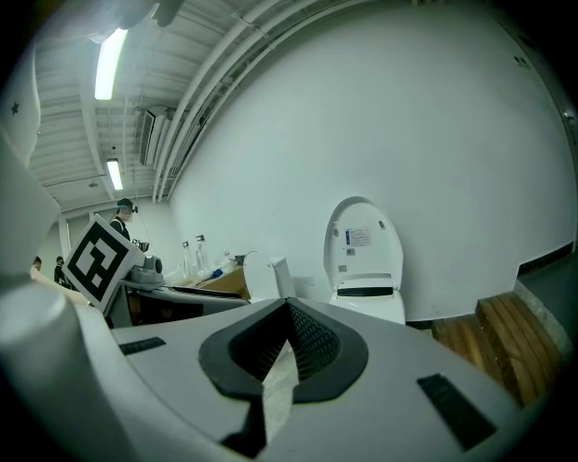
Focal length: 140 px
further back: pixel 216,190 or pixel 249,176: pixel 216,190
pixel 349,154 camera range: 2.5 ft
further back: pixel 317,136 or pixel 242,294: pixel 242,294
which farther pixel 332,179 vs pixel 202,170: pixel 202,170
